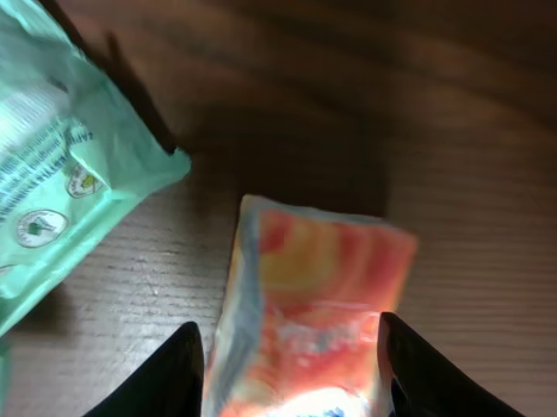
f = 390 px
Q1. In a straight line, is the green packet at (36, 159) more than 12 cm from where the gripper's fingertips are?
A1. No

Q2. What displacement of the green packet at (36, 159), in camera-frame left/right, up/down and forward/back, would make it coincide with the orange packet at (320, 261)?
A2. Right 7.0 cm; down 2.8 cm; forward 2.6 cm

